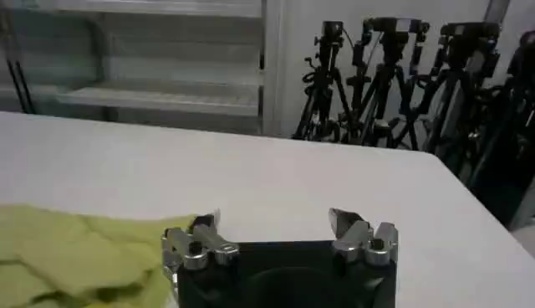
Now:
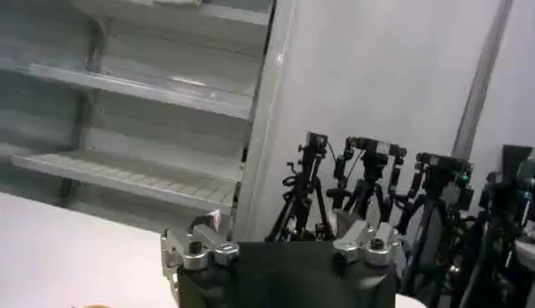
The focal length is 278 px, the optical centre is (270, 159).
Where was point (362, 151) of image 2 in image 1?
[380, 34]
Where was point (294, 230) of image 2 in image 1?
[318, 122]
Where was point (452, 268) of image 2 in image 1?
[471, 135]
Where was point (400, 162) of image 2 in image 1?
[422, 39]
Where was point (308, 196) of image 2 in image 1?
[329, 86]
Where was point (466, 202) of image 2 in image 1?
[490, 68]
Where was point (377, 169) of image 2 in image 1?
[397, 50]
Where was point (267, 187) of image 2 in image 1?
[288, 85]
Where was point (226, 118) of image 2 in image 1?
[236, 22]
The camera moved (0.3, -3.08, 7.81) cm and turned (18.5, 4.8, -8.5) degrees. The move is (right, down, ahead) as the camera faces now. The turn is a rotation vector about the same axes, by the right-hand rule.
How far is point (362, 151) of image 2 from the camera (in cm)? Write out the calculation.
Same point in image 1: (380, 34)
Lens distortion: small
With the camera's turn undone = (380, 34) rotated by (-18.5, -4.8, 8.5) degrees = (356, 147)
Disparity in x = 356 - 362 = -6 px, too small to triangulate
Depth ~ 124.0 cm
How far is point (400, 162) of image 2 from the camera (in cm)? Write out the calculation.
Same point in image 1: (422, 39)
Lens distortion: small
With the camera's turn undone = (422, 39) rotated by (-18.5, -4.8, 8.5) degrees = (392, 157)
Disparity in x = 392 - 400 = -8 px, too small to triangulate
Depth ~ 119.9 cm
